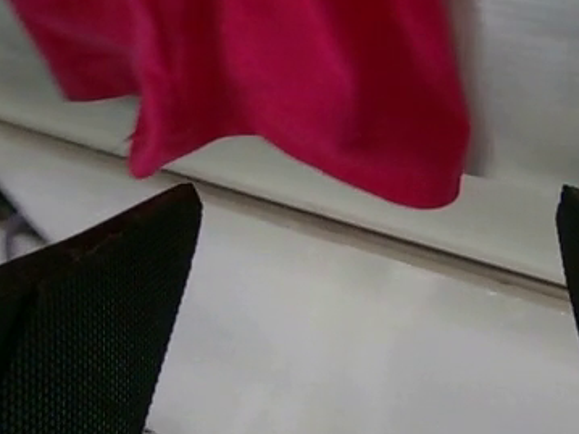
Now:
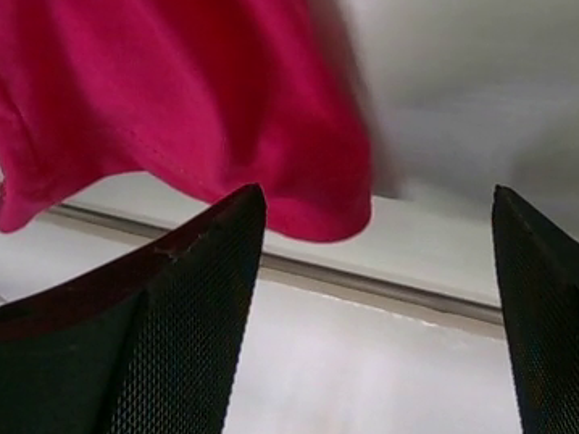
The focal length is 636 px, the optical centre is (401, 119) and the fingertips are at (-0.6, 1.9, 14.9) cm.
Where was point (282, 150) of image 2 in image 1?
[398, 125]
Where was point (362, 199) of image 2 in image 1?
[455, 175]
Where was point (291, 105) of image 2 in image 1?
[412, 85]
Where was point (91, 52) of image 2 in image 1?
[240, 26]
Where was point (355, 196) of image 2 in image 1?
[450, 172]
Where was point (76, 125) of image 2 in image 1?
[214, 88]
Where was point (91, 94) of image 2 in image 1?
[230, 62]
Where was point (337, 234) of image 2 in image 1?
[430, 203]
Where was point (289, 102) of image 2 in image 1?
[412, 82]
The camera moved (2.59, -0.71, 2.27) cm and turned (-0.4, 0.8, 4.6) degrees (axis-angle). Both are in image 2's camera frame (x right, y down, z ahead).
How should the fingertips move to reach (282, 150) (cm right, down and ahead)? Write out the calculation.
Same point in image 1: (398, 125)
Lens distortion: small
Corrected for the turn = (398, 125) rotated by (0.4, -0.8, -4.6) degrees = (389, 121)
Parallax in x = 389 - 282 = 107 px
Pixels from centre = 389 - 401 = -12 px
Depth = (focal length * move right - pixels from centre * move ahead) / parallax = (636 * 2.59 - (-12) * 2.27) / 107 = (1647.24 - (-27.24)) / 107 = 1674.48 / 107 = 15.6 cm
Right of the camera = (x - centre x) * depth / focal length = (282 - 401) * 15.6 / 636 = -2.9 cm
Down from the camera = (y - centre y) * depth / focal length = (150 - 119) * 15.6 / 636 = 0.8 cm
Offset = (right, down, depth) - fingertips = (-2.9, 0.8, 15.6) - (-0.6, 1.9, 14.9) = (-2.3, -1.1, 0.7) cm
Between the fingers? maybe
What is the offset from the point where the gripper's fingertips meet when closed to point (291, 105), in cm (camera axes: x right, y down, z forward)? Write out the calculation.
Same point in image 1: (412, 85)
Lens distortion: small
Corrected for the turn = (412, 85) rotated by (0.4, -0.8, -4.6) degrees = (400, 80)
Parallax in x = 400 - 291 = 109 px
Pixels from centre = 400 - 401 = -1 px
Depth = (focal length * move right - pixels from centre * move ahead) / parallax = (636 * 2.59 - (-1) * 2.27) / 109 = (1647.24 - (-2.27)) / 109 = 1649.51 / 109 = 15.1 cm
Right of the camera = (x - centre x) * depth / focal length = (291 - 401) * 15.1 / 636 = -2.6 cm
Down from the camera = (y - centre y) * depth / focal length = (105 - 119) * 15.1 / 636 = -0.3 cm
Offset = (right, down, depth) - fingertips = (-2.6, -0.3, 15.1) - (-0.6, 1.9, 14.9) = (-2.0, -2.2, 0.2) cm
Between the fingers? no
